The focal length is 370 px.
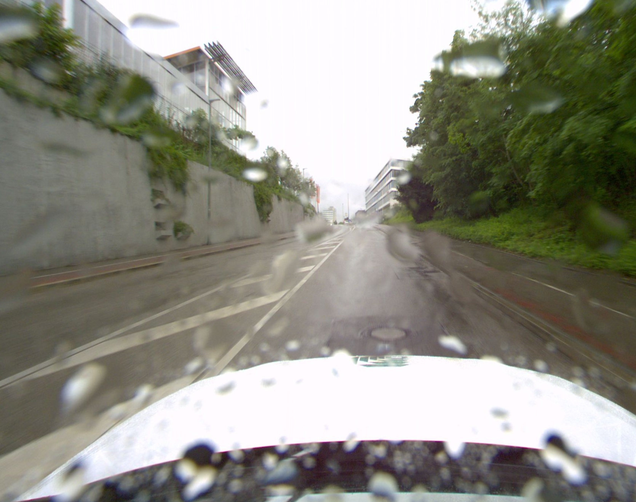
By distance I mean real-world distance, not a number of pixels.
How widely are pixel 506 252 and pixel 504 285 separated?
583 centimetres

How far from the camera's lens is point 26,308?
7.67 m

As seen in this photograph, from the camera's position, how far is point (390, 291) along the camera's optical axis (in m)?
7.57

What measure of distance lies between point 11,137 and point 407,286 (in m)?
11.6

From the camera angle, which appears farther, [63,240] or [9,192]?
[63,240]

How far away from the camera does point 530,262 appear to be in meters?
9.67

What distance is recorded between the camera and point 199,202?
21334 millimetres

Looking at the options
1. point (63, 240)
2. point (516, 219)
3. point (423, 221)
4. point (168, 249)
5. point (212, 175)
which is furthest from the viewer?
point (423, 221)

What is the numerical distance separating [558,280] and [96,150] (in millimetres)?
15258

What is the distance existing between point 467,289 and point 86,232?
12.6 metres

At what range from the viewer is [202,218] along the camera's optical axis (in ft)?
70.3

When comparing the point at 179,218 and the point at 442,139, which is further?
the point at 442,139

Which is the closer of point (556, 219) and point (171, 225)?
point (556, 219)

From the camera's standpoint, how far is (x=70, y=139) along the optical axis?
13292mm

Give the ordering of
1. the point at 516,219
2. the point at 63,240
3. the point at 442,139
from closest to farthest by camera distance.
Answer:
the point at 63,240 < the point at 516,219 < the point at 442,139

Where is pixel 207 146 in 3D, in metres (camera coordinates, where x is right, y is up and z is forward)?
(-7.00, 6.84, 25.01)

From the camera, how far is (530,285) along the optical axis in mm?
6722

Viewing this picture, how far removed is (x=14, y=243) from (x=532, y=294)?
42.5ft

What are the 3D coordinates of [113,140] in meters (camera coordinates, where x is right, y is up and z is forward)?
(-7.67, 4.27, 15.16)

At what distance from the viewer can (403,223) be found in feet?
151

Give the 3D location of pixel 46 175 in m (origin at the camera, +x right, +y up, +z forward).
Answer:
(-8.06, 2.33, 12.39)

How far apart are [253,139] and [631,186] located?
22451 mm

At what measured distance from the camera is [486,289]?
6.87 meters
